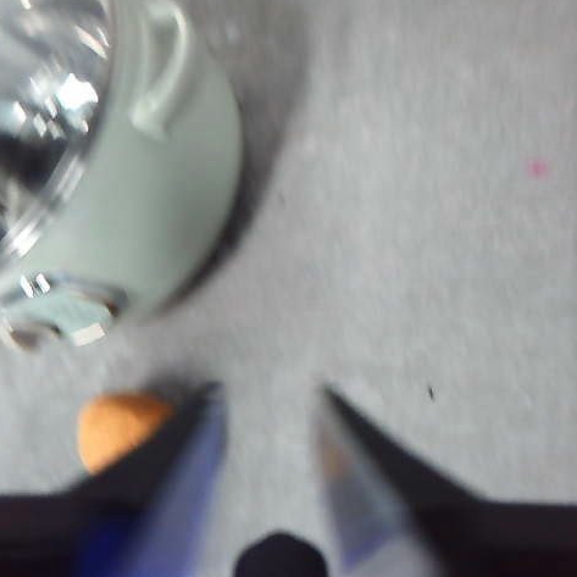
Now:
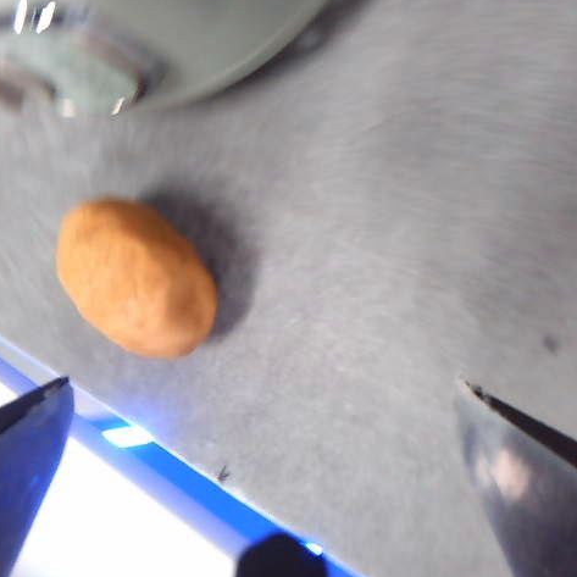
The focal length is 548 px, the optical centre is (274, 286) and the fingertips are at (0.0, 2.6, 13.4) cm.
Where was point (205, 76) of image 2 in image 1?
[153, 290]
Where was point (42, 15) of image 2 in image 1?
[39, 283]
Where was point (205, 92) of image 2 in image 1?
[160, 301]
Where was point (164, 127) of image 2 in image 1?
[145, 335]
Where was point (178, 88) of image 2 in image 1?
[140, 304]
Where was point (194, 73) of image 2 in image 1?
[145, 290]
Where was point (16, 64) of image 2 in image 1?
[30, 318]
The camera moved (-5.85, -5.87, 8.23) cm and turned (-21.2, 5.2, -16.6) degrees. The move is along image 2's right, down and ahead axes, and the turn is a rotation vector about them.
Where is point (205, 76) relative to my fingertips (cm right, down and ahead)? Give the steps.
In image 1: (153, 290)
Lens distortion: small
Corrected for the turn = (153, 290) rotated by (21.2, -5.2, 16.6) degrees = (123, 30)
Shift in x = 123 − 205 = -82 px
Pixels from centre = 123 − 274 = -151 px
Depth = (focal length × move right − pixels from centre × move ahead) ÷ shift = (548 × (-5.85) − (-151) × 8.23) ÷ (-82) = (-3205.8 − (-1242.73)) ÷ (-82) = -1963.07 ÷ (-82) = 23.9 cm
Right of the camera = (x − centre x) × depth ÷ focal length = (205 − 274) × 23.9 ÷ 548 = -3.0 cm
Down from the camera = (y − centre y) × depth ÷ focal length = (76 − 286) × 23.9 ÷ 548 = -9.2 cm
From the fingertips = (right, down, depth) − fingertips = (-3.0, -9.2, 23.9) − (0.0, 2.6, 13.4) = (-3.0, -11.8, 10.5) cm
Would closing now pinch that exact spot? no
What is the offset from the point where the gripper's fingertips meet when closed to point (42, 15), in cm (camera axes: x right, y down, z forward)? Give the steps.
In image 1: (39, 283)
Lens distortion: small
Corrected for the turn = (39, 283) rotated by (21.2, -5.2, 16.6) degrees = (-6, -21)
Shift in x = -6 − 42 = -48 px
Pixels from centre = -6 − 274 = -280 px
Depth = (focal length × move right − pixels from centre × move ahead) ÷ shift = (548 × (-5.85) − (-280) × 8.23) ÷ (-48) = (-3205.8 − (-2304.4)) ÷ (-48) = -901.4 ÷ (-48) = 18.8 cm
Right of the camera = (x − centre x) × depth ÷ focal length = (42 − 274) × 18.8 ÷ 548 = -8.0 cm
Down from the camera = (y − centre y) × depth ÷ focal length = (15 − 286) × 18.8 ÷ 548 = -9.3 cm
From the fingertips = (right, down, depth) − fingertips = (-8.0, -9.3, 18.8) − (0.0, 2.6, 13.4) = (-8.0, -11.9, 5.4) cm
Would closing now pinch that exact spot? no
